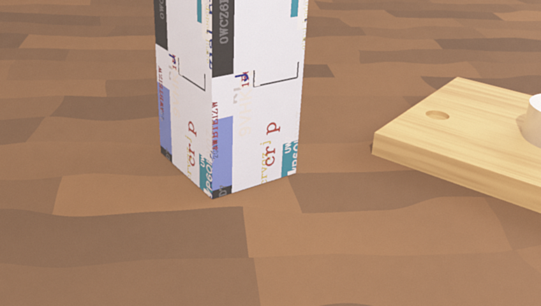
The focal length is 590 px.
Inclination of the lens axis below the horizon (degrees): 27
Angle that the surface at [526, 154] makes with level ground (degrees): 0
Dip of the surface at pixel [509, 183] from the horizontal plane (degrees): 90
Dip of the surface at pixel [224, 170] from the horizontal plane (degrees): 90
